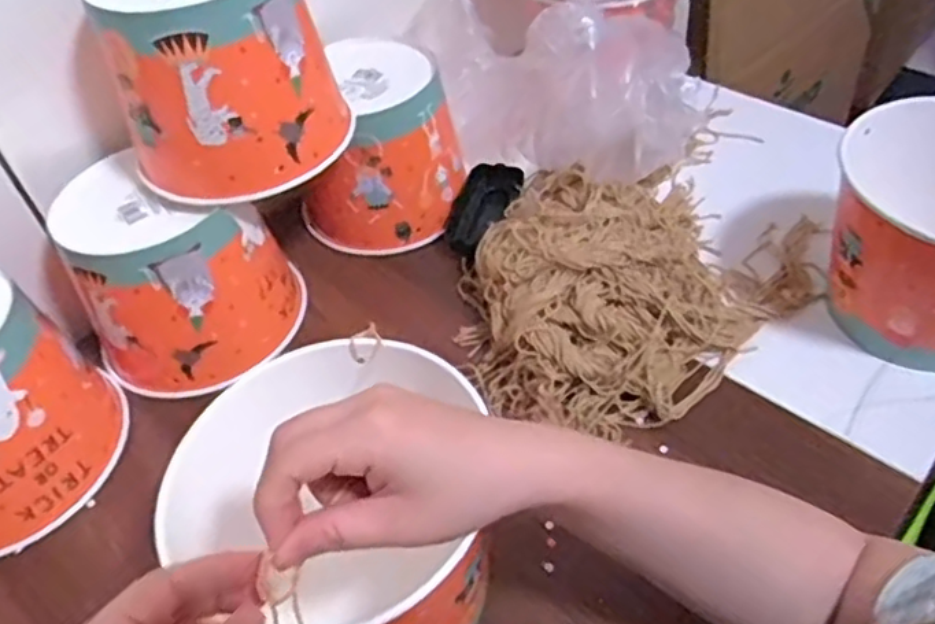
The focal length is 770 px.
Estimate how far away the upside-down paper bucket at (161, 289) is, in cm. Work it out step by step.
Edges: (98, 161), (233, 382)
Actual size ≈ 20.4 cm
Size in pixels = √((233 − 98)² + (382 − 161)²) = 259 px
Depth = focal length × actual size ÷ size in pixels = 770 × 20.4 ÷ 259 = 60.6 cm
